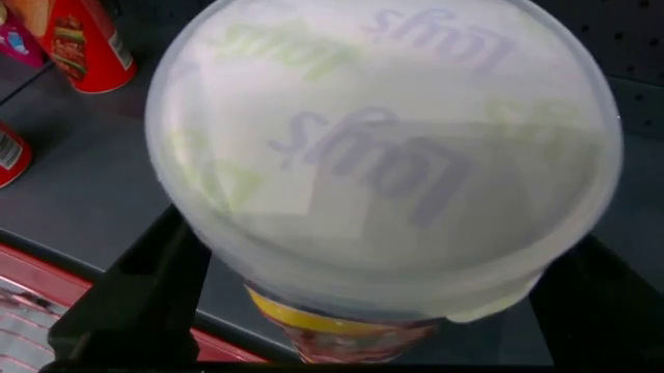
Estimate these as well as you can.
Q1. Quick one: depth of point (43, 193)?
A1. 264 mm

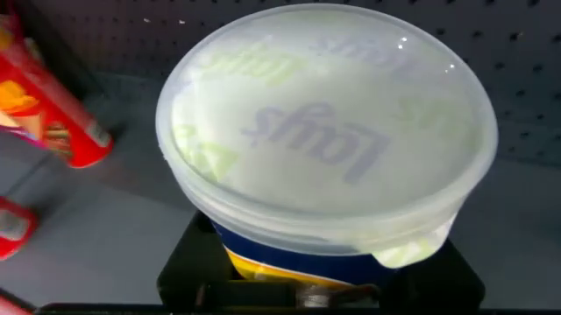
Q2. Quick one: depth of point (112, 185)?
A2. 349 mm

